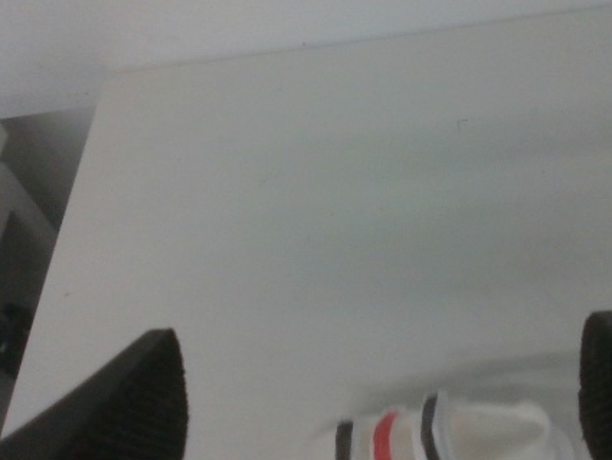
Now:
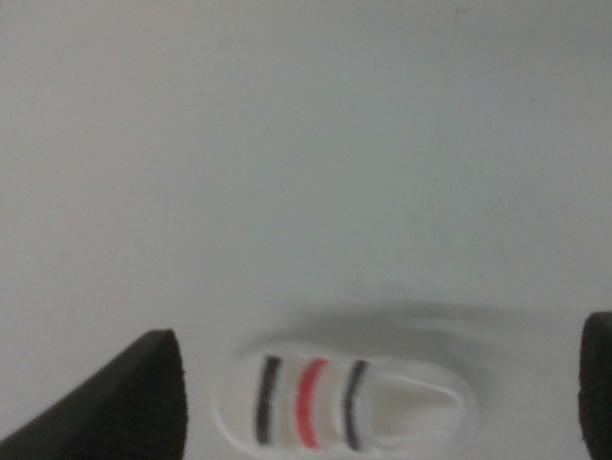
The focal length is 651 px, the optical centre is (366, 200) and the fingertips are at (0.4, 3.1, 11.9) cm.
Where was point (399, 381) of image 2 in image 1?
[476, 412]
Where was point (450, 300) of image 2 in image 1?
[513, 351]
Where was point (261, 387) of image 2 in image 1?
[338, 453]
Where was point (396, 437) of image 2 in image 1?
out of view
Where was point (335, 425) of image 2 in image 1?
out of view
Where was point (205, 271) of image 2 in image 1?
[270, 367]
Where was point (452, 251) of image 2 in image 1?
[504, 308]
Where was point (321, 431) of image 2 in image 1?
out of view
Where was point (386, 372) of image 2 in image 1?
[460, 404]
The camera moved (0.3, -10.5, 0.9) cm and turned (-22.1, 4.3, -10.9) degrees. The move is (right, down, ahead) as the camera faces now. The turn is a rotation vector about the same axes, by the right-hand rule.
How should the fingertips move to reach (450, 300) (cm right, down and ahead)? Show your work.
Match in image 1: (513, 351)
Lens distortion: small
Corrected for the turn = (513, 351) rotated by (22.1, -4.3, 10.9) degrees = (453, 117)
Disparity in y = 117 − 300 = -183 px
Pixels from centre = 117 − 200 = -83 px
Depth = (focal length × move down − pixels from centre × move ahead) / disparity = (651 × (-10.5) − (-83) × 0.9) / (-183) = (-6835.5 − (-74.7)) / (-183) = -6760.8 / (-183) = 36.9 cm
Right of the camera = (x − centre x) × depth / focal length = (450 − 366) × 36.9 / 651 = 4.8 cm
Down from the camera = (y − centre y) × depth / focal length = (300 − 200) × 36.9 / 651 = 5.7 cm
From the fingertips = (right, down, depth) − fingertips = (4.8, 5.7, 36.9) − (0.4, 3.1, 11.9) = (4.4, 2.6, 25.0) cm
Between the fingers? no
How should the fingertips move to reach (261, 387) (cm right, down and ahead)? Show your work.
Match in image 1: (338, 453)
Lens distortion: small
Corrected for the turn = (338, 453) rotated by (22.1, -4.3, 10.9) degrees = (270, 179)
Disparity in y = 179 − 387 = -208 px
Pixels from centre = 179 − 200 = -21 px
Depth = (focal length × move down − pixels from centre × move ahead) / disparity = (651 × (-10.5) − (-21) × 0.9) / (-208) = (-6835.5 − (-18.9)) / (-208) = -6816.6 / (-208) = 32.8 cm
Right of the camera = (x − centre x) × depth / focal length = (261 − 366) × 32.8 / 651 = -5.3 cm
Down from the camera = (y − centre y) × depth / focal length = (387 − 200) × 32.8 / 651 = 9.4 cm
From the fingertips = (right, down, depth) − fingertips = (-5.3, 9.4, 32.8) − (0.4, 3.1, 11.9) = (-5.7, 6.3, 20.9) cm
Between the fingers? no
